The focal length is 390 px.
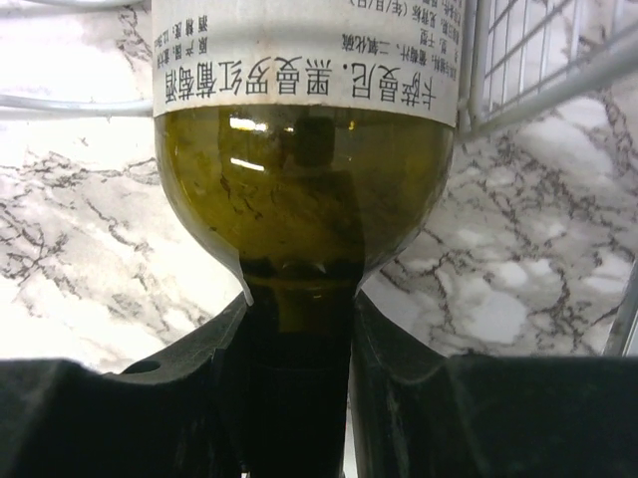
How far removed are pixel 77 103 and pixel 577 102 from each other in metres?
0.194

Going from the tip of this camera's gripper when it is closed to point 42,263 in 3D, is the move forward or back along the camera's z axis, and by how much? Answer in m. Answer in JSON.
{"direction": "forward", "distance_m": 0.024}

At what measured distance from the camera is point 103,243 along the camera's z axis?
16.8cm

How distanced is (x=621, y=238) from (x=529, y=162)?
0.145ft

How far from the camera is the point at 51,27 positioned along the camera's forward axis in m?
0.156

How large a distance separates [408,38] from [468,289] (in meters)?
0.103

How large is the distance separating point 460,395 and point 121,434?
4.1 centimetres

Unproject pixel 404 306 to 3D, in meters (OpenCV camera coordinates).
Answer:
(0.033, 0.026, 0.156)

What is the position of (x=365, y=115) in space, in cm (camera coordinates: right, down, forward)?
(0.8, -2.5, 7.6)

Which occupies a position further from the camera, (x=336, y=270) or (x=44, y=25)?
(x=44, y=25)

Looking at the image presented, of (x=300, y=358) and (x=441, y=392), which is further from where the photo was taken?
(x=300, y=358)

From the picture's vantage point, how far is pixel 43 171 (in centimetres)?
16.6

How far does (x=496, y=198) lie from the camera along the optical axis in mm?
146

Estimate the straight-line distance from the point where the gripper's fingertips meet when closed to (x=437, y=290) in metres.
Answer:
0.051

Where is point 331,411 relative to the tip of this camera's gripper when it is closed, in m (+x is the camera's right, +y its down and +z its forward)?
(0.008, 0.028, -0.041)

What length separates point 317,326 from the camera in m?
0.102

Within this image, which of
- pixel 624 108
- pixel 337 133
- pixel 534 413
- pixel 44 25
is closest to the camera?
pixel 534 413

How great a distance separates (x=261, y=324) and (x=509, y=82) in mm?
120

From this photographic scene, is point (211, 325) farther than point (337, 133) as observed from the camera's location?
Yes

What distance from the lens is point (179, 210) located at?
3.78 inches

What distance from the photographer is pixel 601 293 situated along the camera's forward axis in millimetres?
146

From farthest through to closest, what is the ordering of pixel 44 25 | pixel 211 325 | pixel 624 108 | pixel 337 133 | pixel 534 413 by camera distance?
pixel 44 25, pixel 624 108, pixel 211 325, pixel 337 133, pixel 534 413

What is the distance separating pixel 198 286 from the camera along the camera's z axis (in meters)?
0.165

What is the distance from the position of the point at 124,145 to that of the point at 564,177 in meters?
0.172

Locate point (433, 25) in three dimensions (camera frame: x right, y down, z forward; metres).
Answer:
(0.024, -0.047, 0.083)

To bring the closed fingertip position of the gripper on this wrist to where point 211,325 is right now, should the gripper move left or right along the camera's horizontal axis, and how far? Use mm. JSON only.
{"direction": "left", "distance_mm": 23}

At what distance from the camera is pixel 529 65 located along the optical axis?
5.38 inches
